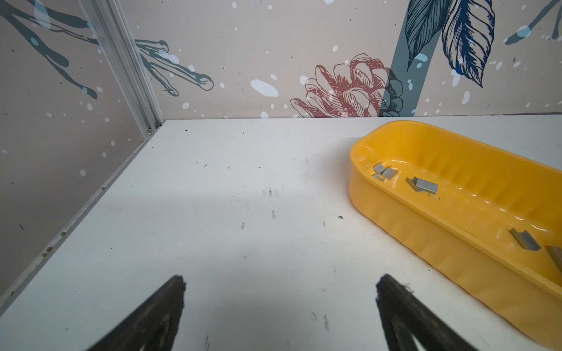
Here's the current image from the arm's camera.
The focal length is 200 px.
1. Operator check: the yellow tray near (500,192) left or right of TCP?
Right
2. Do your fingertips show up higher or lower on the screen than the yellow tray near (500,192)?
Lower
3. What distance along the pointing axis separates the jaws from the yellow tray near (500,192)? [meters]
0.141 meters
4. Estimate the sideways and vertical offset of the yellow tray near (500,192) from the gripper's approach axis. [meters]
Right: 0.274 meters / down: 0.043 meters
